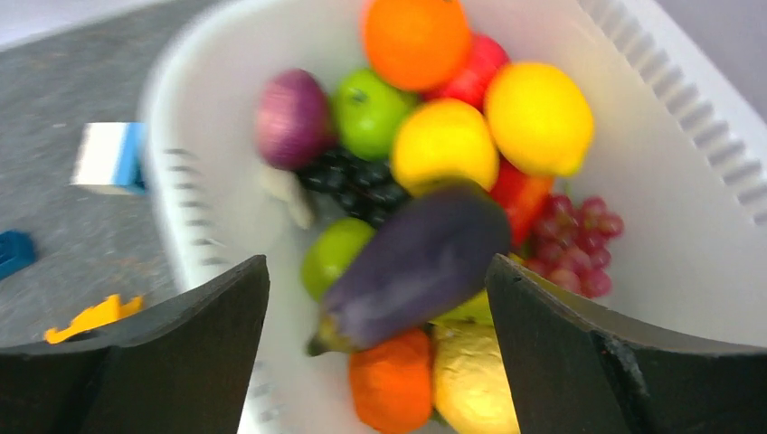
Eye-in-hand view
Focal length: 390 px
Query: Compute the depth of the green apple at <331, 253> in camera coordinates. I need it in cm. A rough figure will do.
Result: It's about 27 cm away.
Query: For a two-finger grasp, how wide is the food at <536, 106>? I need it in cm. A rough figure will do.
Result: Around 6 cm, I'd say.
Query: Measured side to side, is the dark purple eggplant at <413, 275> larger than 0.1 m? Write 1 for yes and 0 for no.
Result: 0
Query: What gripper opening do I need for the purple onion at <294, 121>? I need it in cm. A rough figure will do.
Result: Approximately 5 cm.
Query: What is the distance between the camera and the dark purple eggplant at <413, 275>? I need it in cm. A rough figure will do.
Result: 22 cm, roughly.
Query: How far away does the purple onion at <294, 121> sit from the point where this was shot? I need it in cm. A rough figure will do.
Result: I'd estimate 26 cm.
